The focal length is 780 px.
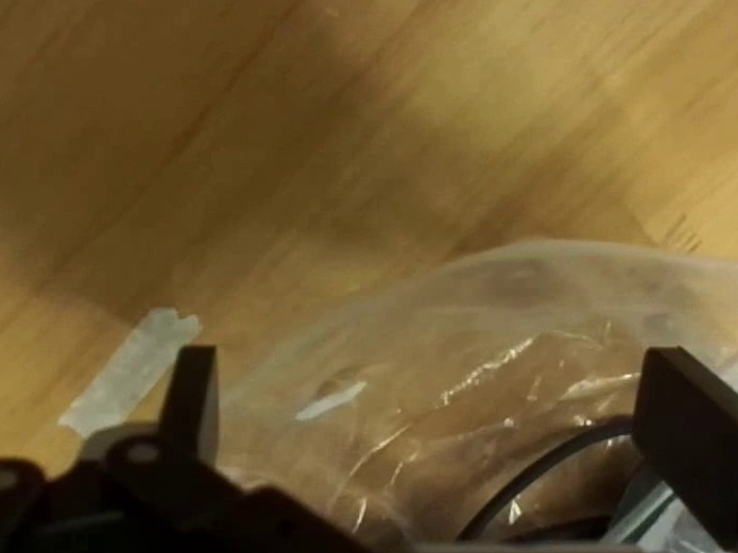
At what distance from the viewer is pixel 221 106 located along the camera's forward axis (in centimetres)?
16.7

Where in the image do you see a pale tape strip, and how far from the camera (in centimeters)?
(134, 369), 18.5 centimeters

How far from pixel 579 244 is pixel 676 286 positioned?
0.036 metres

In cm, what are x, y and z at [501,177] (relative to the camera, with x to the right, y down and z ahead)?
(3.2, -2.4, 19.6)

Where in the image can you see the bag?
(440, 337)

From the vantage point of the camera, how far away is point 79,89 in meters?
0.157

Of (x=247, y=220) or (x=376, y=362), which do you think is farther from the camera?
(x=376, y=362)

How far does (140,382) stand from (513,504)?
12.0 cm

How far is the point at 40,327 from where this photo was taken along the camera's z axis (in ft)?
0.568

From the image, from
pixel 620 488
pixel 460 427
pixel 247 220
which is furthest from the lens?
pixel 620 488

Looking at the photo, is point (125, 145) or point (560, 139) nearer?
point (125, 145)

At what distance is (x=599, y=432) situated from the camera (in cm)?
23.5

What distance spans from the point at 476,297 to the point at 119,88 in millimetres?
103

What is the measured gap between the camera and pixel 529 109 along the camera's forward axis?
0.191 m

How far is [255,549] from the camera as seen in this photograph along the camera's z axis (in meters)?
0.084

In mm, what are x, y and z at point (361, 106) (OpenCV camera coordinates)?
(-2, -38, 178)

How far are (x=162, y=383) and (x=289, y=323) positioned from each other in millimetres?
35

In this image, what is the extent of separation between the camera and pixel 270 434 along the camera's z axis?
0.204m

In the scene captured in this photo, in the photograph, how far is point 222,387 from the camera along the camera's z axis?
0.194 meters
